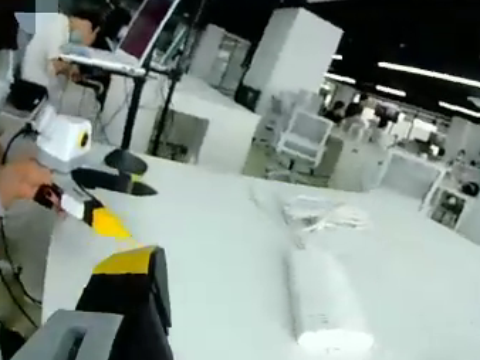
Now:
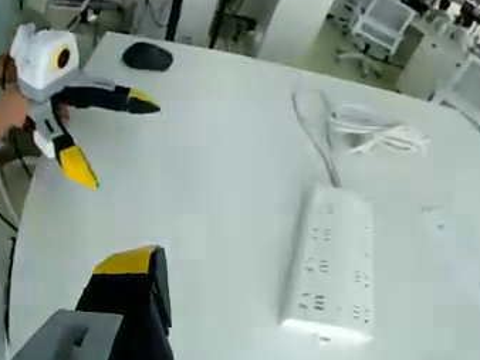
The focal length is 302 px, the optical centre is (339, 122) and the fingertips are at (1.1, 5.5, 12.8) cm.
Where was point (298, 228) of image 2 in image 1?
[288, 279]
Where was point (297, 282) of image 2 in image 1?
[300, 310]
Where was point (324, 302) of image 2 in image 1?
[328, 318]
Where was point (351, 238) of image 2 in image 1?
[335, 280]
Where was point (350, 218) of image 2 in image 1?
[329, 267]
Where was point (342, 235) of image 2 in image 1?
[328, 277]
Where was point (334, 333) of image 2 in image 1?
[343, 342]
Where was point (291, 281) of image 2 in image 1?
[295, 311]
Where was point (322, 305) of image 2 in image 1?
[326, 320]
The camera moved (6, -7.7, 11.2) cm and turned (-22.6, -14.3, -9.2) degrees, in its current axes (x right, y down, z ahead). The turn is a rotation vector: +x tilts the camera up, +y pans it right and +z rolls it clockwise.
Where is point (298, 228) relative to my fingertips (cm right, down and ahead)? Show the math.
Same point in image 1: (288, 279)
Lens distortion: too large to triangulate
Depth: about 35.0 cm
Right of the camera: about -5.0 cm
Down from the camera: about 13.0 cm
Offset = (right, down, depth) - fingertips = (-5.0, 13.0, 35.0) - (1.1, 5.5, 12.8) = (-6.1, 7.5, 22.2) cm
Between the fingers? no
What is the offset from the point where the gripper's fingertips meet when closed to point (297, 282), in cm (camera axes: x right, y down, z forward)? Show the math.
Same point in image 1: (300, 310)
Lens distortion: too large to triangulate
Depth: about 27.7 cm
Right of the camera: about -4.4 cm
Down from the camera: about 16.5 cm
Offset = (right, down, depth) - fingertips = (-4.4, 16.5, 27.7) - (1.1, 5.5, 12.8) = (-5.5, 11.0, 14.9) cm
Between the fingers? no
